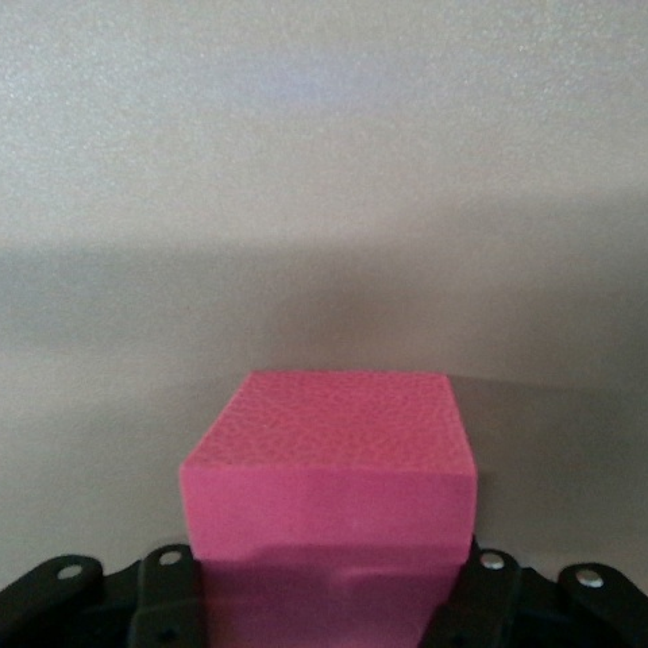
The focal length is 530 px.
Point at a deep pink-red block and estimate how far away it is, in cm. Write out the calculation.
Pixel: (330, 482)
Edges: (185, 509), (474, 509)
Size in the image = 474 - 185 = 289 px
Real size ~ 5.8 cm
Depth = focal length * real size / size in the image = 530 * 5.8 / 289 = 10.6 cm
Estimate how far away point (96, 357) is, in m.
0.157
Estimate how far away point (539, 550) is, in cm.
17.6
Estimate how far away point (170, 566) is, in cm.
11.1
